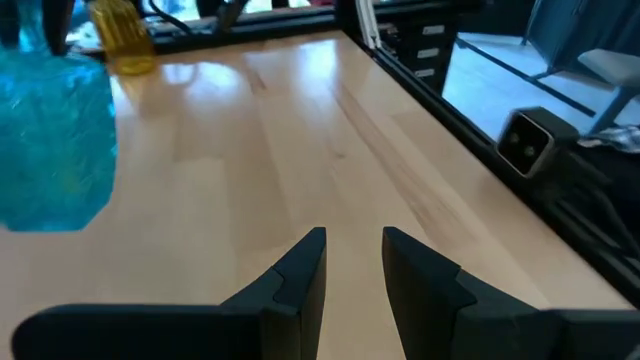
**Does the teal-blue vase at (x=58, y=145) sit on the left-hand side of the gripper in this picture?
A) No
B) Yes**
B

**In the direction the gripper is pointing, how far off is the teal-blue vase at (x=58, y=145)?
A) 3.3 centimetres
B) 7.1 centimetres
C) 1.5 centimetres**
B

